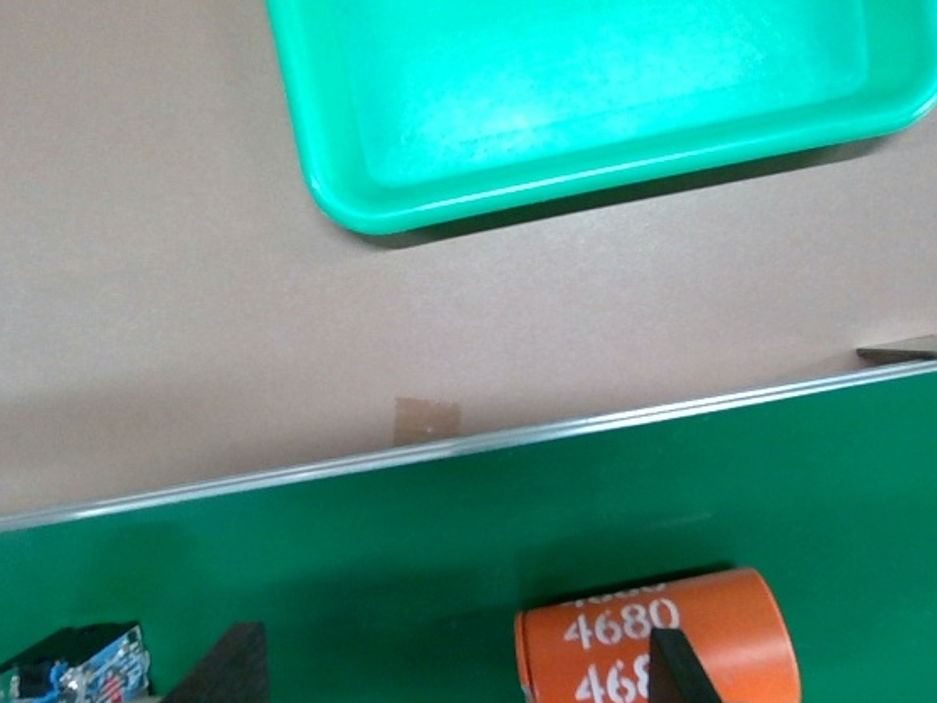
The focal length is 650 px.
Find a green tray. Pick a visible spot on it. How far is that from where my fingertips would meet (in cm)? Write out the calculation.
Where the fingertips would meet: at (463, 644), depth ≈ 16.4 cm
Green tray: at (440, 110), depth ≈ 27.2 cm
Ahead = object depth - fingertip depth = 27.2 - 16.4 = 10.8 cm
Right of the fingertips ≈ -1.7 cm
Down from the fingertips ≈ -18.4 cm
Straight-line distance = √(ahead² + right² + down²) = √(10.8² + (-1.7)² + (-18.4)²) = 21.4 cm
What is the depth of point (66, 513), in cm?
22.8
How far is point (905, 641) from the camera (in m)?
0.223
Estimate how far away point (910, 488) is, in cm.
21.7
